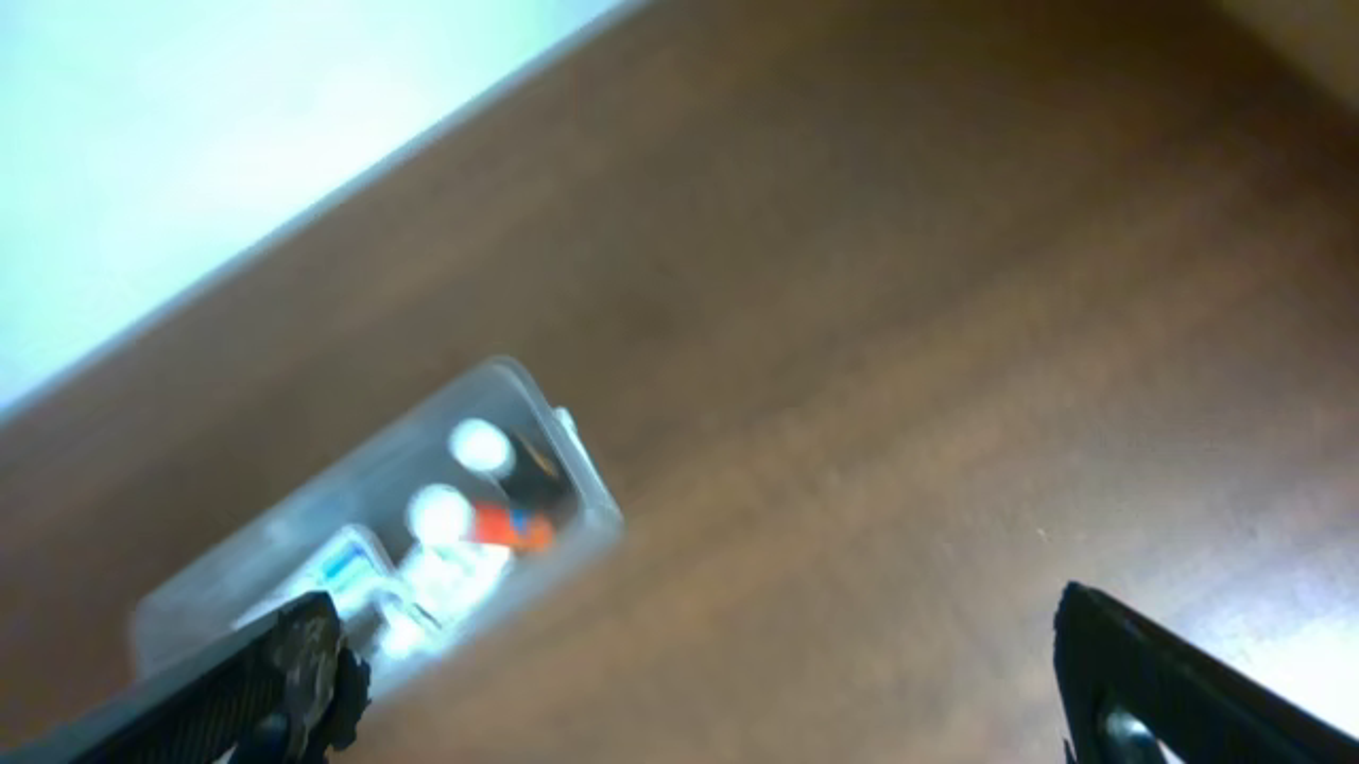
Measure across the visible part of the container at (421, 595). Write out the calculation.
Physical span ≈ 15.7 cm
Opposite edges: (310, 482), (432, 659)
Apparent span = √((432 - 310)² + (659 - 482)²) = 215 px
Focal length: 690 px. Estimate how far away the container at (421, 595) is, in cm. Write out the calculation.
Distance = focal length × physical span / apparent span = 690 × 15.7 / 215 = 50.4 cm
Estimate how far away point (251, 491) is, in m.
0.582
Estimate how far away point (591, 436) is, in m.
0.527
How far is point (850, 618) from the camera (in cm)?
44.8
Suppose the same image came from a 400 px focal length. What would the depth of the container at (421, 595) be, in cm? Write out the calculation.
Distance = focal length × physical span / apparent span = 400 × 15.7 / 215 = 29.2 cm
